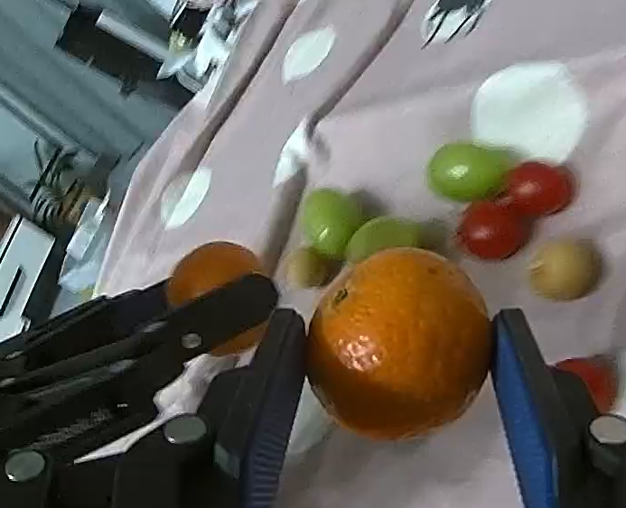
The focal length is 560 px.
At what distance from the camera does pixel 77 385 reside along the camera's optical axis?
152mm

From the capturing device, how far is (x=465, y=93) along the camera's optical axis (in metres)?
0.296

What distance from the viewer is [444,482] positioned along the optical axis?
0.219 meters

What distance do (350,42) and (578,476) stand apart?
0.476m

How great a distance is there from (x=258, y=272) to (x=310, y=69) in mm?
353

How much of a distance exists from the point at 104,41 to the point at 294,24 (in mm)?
1003

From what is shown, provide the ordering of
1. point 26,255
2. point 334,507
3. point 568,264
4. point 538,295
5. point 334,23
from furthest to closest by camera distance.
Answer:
point 26,255 → point 334,23 → point 334,507 → point 538,295 → point 568,264

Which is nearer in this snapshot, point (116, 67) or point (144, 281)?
point (144, 281)

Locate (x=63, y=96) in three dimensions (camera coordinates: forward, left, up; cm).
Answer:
(215.8, 109.8, 63.4)

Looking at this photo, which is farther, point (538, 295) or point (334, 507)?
point (334, 507)

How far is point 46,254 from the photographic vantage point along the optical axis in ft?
6.998

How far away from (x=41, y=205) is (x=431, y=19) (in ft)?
7.496

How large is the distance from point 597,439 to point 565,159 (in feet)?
0.710

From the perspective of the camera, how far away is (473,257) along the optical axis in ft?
0.881

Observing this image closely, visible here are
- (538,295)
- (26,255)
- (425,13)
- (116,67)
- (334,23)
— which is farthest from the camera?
(26,255)

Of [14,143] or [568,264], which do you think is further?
[14,143]

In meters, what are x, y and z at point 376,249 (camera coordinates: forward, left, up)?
(0.282, -0.032, 0.002)

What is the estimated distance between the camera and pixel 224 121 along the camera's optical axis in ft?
1.953

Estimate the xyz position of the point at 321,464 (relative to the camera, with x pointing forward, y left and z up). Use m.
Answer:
(0.274, -0.001, -0.109)

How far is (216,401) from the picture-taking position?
0.304 feet

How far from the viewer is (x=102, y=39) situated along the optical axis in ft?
4.509

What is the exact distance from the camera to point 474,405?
8.98 inches

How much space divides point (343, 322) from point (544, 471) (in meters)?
0.051
